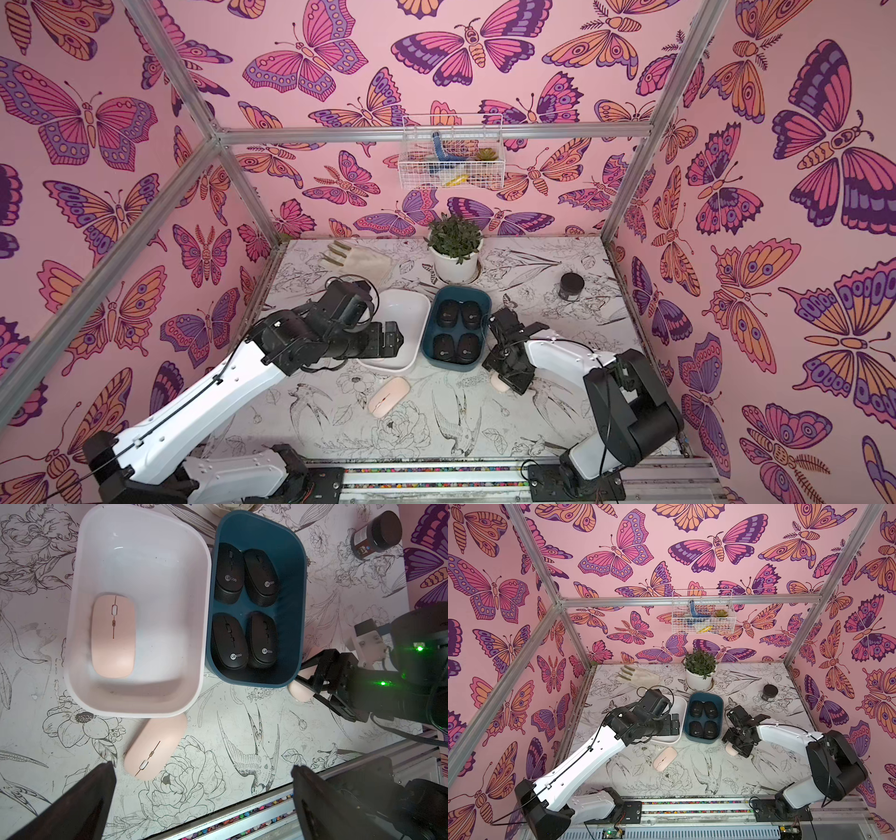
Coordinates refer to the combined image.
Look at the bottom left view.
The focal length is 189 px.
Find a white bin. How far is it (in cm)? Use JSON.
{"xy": [148, 570], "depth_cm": 30.3}
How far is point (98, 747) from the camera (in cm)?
27.4
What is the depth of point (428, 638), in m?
0.180
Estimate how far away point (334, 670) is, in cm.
28.4
